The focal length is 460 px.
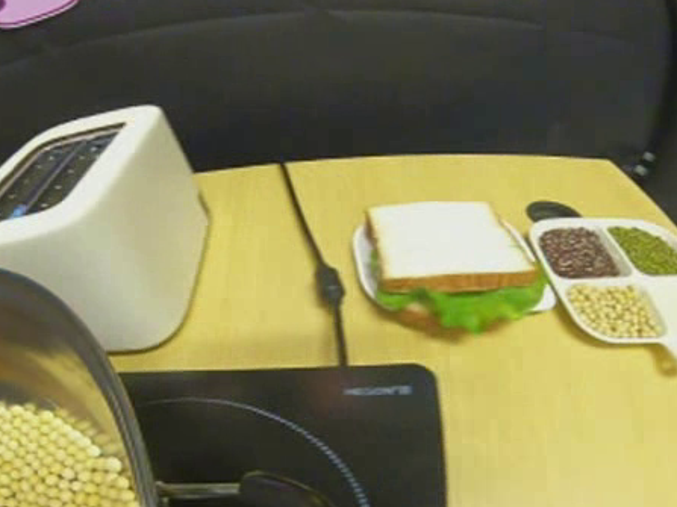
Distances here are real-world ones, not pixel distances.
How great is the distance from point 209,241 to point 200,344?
0.394ft

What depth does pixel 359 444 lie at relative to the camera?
0.202 meters

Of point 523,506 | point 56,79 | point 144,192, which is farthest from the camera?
point 56,79

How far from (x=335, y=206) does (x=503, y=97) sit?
0.317 meters

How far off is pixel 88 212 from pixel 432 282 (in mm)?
207

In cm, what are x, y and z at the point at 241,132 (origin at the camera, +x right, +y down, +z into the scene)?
(-10.7, -17.4, 53.6)

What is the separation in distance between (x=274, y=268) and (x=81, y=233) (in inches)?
6.36

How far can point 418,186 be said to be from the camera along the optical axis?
17.44 inches

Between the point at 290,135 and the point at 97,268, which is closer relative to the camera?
the point at 97,268

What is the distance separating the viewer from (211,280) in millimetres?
343

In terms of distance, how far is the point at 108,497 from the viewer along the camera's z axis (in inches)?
5.24

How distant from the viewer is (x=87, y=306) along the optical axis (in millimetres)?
249

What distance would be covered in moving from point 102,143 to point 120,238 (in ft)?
0.324

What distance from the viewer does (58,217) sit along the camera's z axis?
20.6 cm

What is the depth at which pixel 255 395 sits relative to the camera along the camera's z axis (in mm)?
223

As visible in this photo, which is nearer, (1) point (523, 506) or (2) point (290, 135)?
(1) point (523, 506)

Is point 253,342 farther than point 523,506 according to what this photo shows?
Yes

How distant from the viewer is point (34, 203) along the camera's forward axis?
22.6cm

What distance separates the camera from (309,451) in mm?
197

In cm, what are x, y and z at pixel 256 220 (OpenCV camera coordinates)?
(-7.0, -3.4, 40.2)

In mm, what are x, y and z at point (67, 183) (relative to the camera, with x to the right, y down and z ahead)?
(-154, -57, 236)

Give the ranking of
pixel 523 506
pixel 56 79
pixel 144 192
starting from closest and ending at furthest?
pixel 523 506, pixel 144 192, pixel 56 79

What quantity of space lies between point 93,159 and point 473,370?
27.7 centimetres
